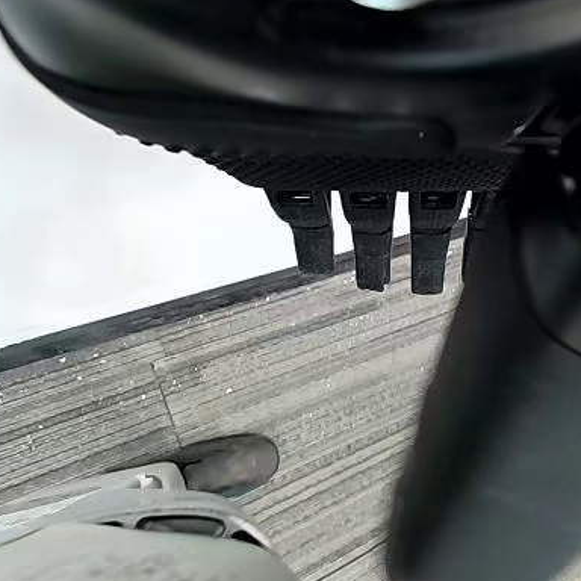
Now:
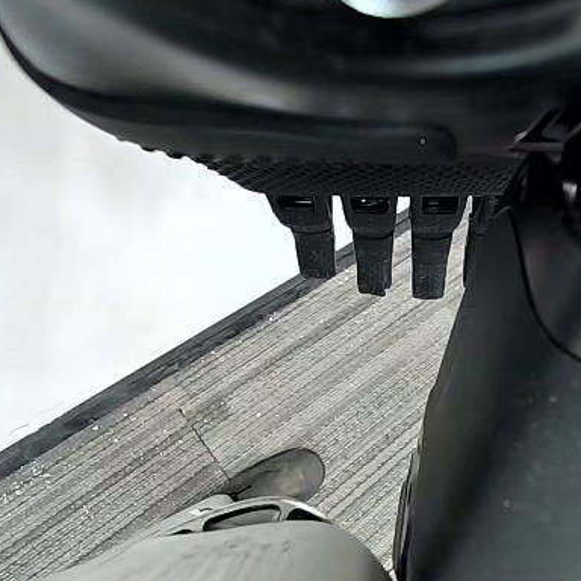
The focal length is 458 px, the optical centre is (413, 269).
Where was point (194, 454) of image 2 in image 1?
[153, 413]
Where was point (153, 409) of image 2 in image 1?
[126, 356]
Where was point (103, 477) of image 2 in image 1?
[55, 411]
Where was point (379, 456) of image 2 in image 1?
[335, 463]
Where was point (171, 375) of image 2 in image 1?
[154, 328]
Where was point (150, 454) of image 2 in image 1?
[109, 401]
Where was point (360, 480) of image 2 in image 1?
[311, 483]
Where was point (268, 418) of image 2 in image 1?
[237, 396]
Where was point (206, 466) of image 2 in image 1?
[162, 428]
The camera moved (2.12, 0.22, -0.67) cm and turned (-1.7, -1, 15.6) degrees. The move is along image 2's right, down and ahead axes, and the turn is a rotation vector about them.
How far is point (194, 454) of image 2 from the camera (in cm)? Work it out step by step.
Same point in image 1: (153, 413)
Lens distortion: small
Without the rotation = (153, 413) rotated by (1.7, 1, -15.6) degrees = (211, 459)
Shift in x = 211 - 194 = 17 px
Pixels from centre = 211 - 413 = -202 px
Depth = (focal length * move right - pixels from centre * move ahead) / shift = (458 * 2.12 - (-202) * (-0.67)) / 17 = (970.96 - 135.34) / 17 = 835.62 / 17 = 49.2 cm
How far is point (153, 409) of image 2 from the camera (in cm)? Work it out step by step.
Same point in image 1: (126, 356)
Lens distortion: small
Without the rotation = (126, 356) rotated by (1.7, 1, -15.6) degrees = (170, 413)
Shift in x = 170 - 153 = 17 px
Pixels from centre = 170 - 413 = -243 px
Depth = (focal length * move right - pixels from centre * move ahead) / shift = (458 * 2.12 - (-243) * (-0.67)) / 17 = (970.96 - 162.81) / 17 = 808.15 / 17 = 47.5 cm
